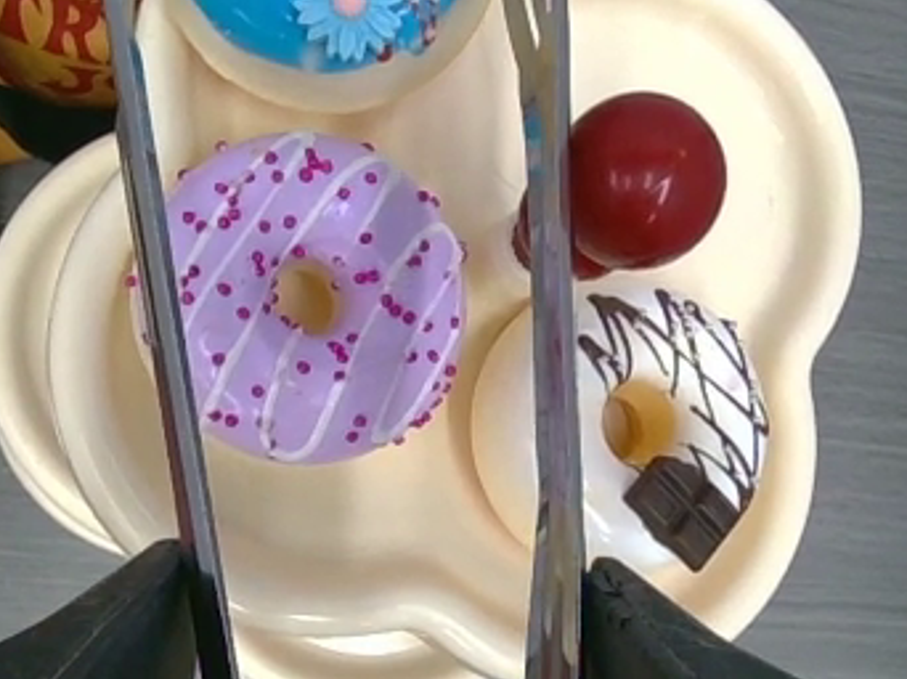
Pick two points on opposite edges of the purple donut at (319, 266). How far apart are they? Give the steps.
True size: about 6.4 cm
Opposite edges: (301, 134), (347, 457)
Size in the image = sqrt((347 - 301)^2 + (457 - 134)^2) = 326 px
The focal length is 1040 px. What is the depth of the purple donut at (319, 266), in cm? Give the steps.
Distance = focal length * true size / size in the image = 1040 * 6.4 / 326 = 20.4 cm
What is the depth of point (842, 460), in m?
0.526
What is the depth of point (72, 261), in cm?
20.8
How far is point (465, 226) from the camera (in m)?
0.225
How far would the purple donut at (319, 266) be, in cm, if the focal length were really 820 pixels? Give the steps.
Distance = focal length * true size / size in the image = 820 * 6.4 / 326 = 16.1 cm
